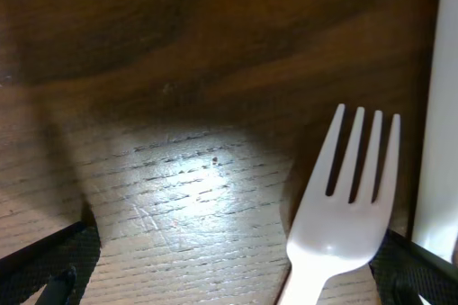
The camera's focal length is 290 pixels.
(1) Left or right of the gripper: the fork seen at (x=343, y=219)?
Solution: right
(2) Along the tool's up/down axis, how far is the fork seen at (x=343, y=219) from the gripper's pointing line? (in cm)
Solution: up by 1.8
